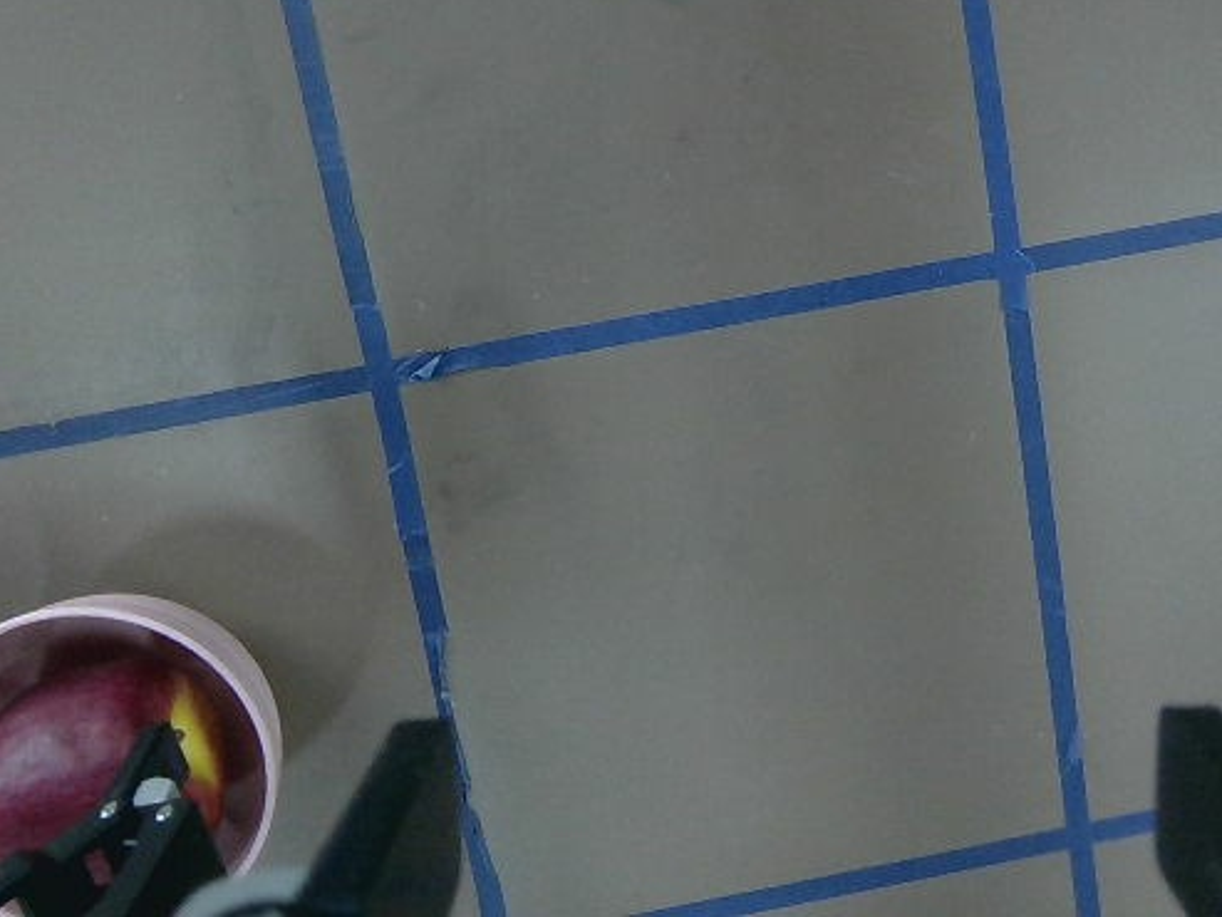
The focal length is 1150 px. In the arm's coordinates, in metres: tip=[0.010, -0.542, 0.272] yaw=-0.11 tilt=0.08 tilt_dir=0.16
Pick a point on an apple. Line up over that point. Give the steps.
Apple: pixel (50, 754)
Where the gripper would land: (698, 421)
Offset right in the picture ≈ -0.213 m
Offset up in the picture ≈ -0.092 m
Picture right, in the arm's axes = (cos(yaw), sin(yaw)) = (cos(-0.11), sin(-0.11)) = (0.994, -0.110)
Picture up, in the arm's axes = (-sin(yaw), cos(yaw)) = (0.110, 0.994)
Move = offset right * picture right + offset up * picture up = -0.213 * (0.994, -0.110) + (-0.092) * (0.110, 0.994) = (-0.222, -0.068) m
New position = tip + move = (0.010, -0.542) + (-0.222, -0.068) = (-0.212, -0.610) m
Distance to move = sqrt((-0.222)^2 + (-0.068)^2) = 0.232 m
Lined up before the move (within 0.02 m)? 0.232 >= 0.02, so no
